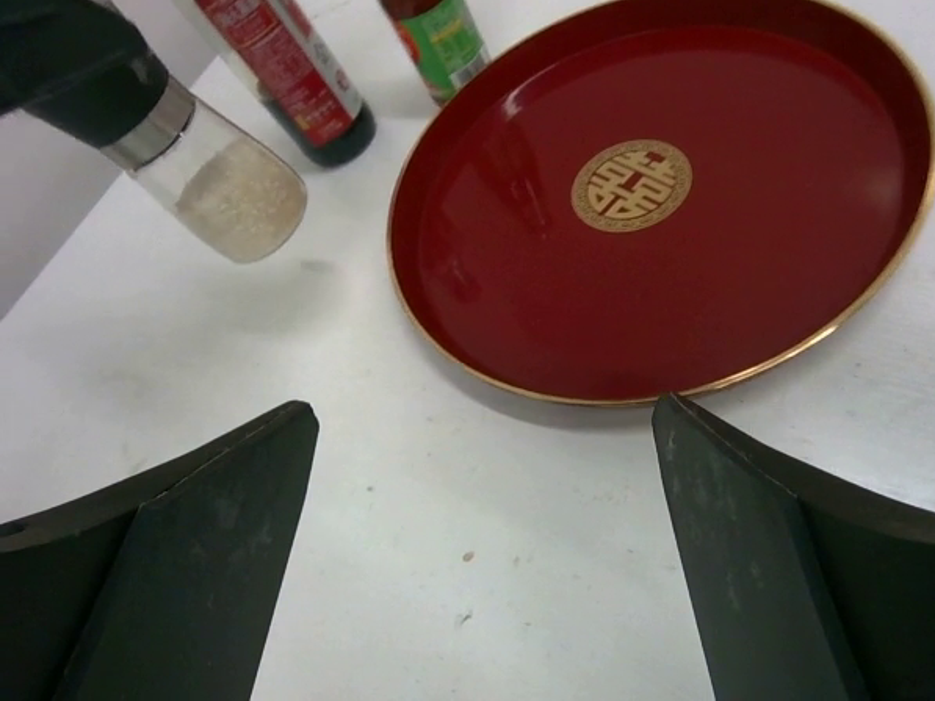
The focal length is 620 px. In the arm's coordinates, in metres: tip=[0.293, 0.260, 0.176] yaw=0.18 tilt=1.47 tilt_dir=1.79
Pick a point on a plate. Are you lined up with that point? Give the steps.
Plate: at (669, 191)
Spot straight below the gripper: (620, 559)
Offset right in the picture ≈ 0.054 m
Offset up in the picture ≈ 0.196 m
Picture right, in the arm's axes = (cos(yaw), sin(yaw)) = (cos(0.18), sin(0.18)) = (0.984, 0.179)
Picture up, in the arm's axes = (-sin(yaw), cos(yaw)) = (-0.179, 0.984)
Move = offset right × picture right + offset up × picture up = 0.054 × (0.984, 0.179) + 0.196 × (-0.179, 0.984) = (0.018, 0.203) m
Target = tip + move = (0.293, 0.260) + (0.018, 0.203) = (0.311, 0.463) m
Distance to move = √(0.018² + 0.203²) = 0.204 m
Lined up (within 0.02 m)? 0.204 ≥ 0.02, so no
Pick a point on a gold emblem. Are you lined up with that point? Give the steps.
Gold emblem: at (638, 180)
Spot straight below the gripper: (620, 559)
Offset right in the picture ≈ 0.037 m
Offset up in the picture ≈ 0.211 m
Picture right, in the arm's axes = (cos(yaw), sin(yaw)) = (cos(0.18), sin(0.18)) = (0.984, 0.179)
Picture up, in the arm's axes = (-sin(yaw), cos(yaw)) = (-0.179, 0.984)
Move = offset right × picture right + offset up × picture up = 0.037 × (0.984, 0.179) + 0.211 × (-0.179, 0.984) = (-0.001, 0.214) m
Target = tip + move = (0.293, 0.260) + (-0.001, 0.214) = (0.292, 0.474) m
Distance to move = √((-0.001)² + 0.214²) = 0.214 m
Lined up (within 0.02 m)? 0.214 ≥ 0.02, so no
